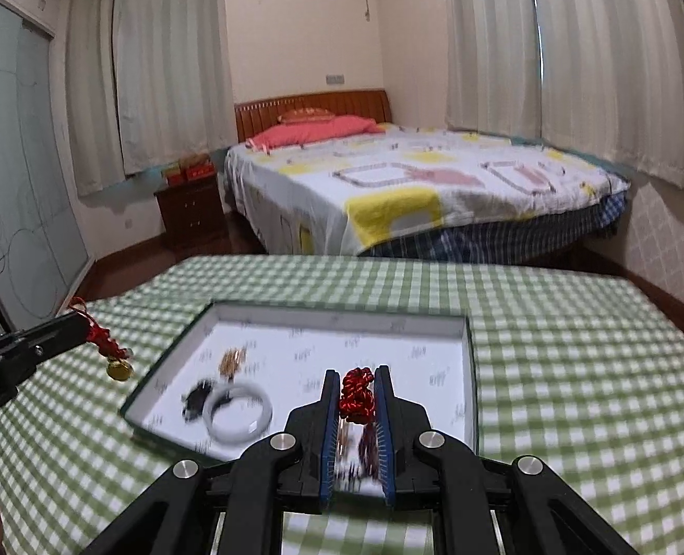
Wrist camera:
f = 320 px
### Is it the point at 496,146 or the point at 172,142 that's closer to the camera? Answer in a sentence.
Between the point at 496,146 and the point at 172,142, the lens is nearest to the point at 496,146.

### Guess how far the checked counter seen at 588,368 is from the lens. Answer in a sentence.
The checked counter seen at 588,368 has a depth from the camera of 26.9 centimeters.

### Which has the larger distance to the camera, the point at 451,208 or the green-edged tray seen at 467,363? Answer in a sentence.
Of the pair the point at 451,208 and the green-edged tray seen at 467,363, the one farther out is the point at 451,208.

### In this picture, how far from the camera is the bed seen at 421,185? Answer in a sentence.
Looking through the camera, the bed seen at 421,185 is about 69.1 centimeters away.

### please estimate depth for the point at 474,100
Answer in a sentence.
The point at 474,100 has a depth from the camera of 175.2 centimeters.

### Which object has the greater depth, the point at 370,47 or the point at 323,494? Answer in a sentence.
Of the point at 370,47 and the point at 323,494, the one farther from the camera is the point at 370,47.

